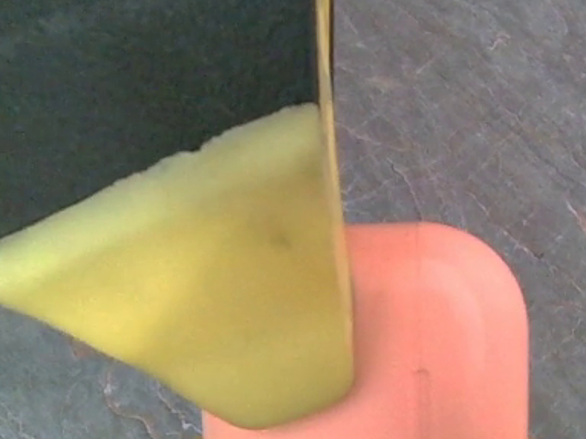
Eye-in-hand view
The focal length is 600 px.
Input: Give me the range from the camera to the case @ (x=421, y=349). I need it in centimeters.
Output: 7.4
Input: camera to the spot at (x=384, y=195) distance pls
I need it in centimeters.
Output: 35.6
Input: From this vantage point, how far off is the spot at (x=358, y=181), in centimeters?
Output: 35.8
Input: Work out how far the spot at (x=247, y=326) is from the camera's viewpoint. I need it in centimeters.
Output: 6.5
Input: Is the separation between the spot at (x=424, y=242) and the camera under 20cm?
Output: yes
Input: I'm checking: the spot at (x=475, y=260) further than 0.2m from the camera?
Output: no
